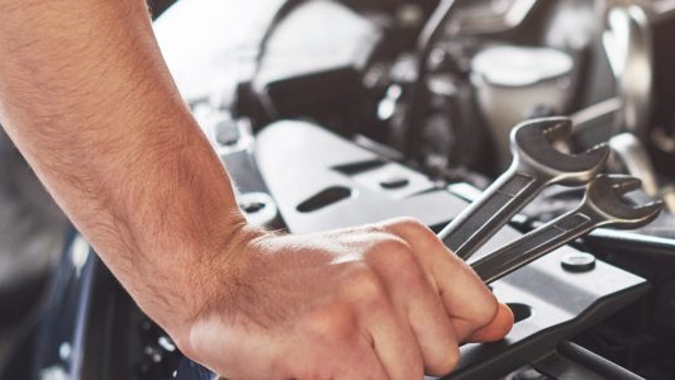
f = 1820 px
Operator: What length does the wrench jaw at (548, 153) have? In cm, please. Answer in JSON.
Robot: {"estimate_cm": 4.7}
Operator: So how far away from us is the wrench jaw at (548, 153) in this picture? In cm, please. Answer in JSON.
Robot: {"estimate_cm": 89.9}
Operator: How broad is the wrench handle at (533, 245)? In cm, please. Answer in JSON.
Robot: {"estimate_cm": 1.2}
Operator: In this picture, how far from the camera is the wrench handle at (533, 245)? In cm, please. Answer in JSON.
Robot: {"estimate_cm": 83.6}
